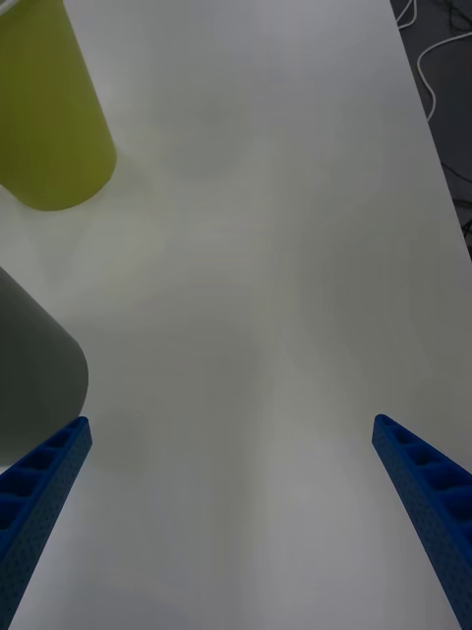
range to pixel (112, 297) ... 45.6 cm
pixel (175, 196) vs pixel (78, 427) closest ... pixel (78, 427)
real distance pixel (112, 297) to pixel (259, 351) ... 18.6 cm
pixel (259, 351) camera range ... 40.8 cm
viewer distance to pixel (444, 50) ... 170.2 cm
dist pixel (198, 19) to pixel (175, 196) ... 36.5 cm
